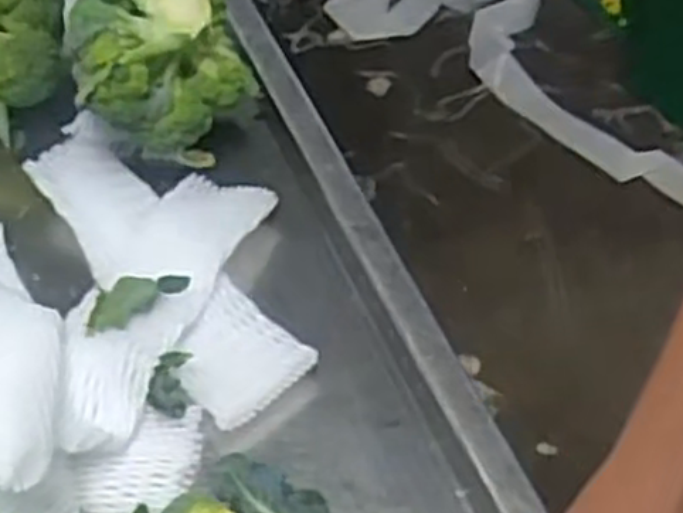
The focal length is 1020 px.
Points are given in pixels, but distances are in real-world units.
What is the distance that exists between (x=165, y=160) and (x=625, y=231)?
3.490 feet

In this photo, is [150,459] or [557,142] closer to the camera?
[150,459]

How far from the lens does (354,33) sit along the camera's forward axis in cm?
189.8

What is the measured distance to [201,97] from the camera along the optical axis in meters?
0.65

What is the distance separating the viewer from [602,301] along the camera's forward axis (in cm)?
150.4

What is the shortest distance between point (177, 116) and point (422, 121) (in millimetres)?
1157

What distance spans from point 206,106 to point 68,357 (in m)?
0.19

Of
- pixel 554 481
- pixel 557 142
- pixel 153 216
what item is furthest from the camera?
pixel 557 142

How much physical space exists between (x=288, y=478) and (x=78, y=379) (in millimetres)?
125

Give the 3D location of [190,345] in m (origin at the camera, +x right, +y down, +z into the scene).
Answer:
(-0.087, 0.051, 0.580)

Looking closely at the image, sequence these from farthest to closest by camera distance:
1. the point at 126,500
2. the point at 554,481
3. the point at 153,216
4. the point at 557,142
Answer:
the point at 557,142, the point at 554,481, the point at 153,216, the point at 126,500

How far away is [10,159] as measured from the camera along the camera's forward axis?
70.8cm

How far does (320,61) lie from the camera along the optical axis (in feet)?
6.02

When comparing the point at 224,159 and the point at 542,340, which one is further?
the point at 542,340

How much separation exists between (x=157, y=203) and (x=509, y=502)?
0.29 metres

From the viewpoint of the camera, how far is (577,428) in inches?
54.80

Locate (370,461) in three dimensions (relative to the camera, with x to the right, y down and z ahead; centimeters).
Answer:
(1.6, 11.2, 55.0)

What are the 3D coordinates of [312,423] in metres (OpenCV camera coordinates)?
(-0.017, 0.093, 0.564)

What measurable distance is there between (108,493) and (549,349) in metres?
1.01

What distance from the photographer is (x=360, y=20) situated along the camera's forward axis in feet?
6.27

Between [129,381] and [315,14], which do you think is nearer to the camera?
[129,381]

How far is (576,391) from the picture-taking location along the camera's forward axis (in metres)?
1.41

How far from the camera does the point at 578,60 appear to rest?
1863mm
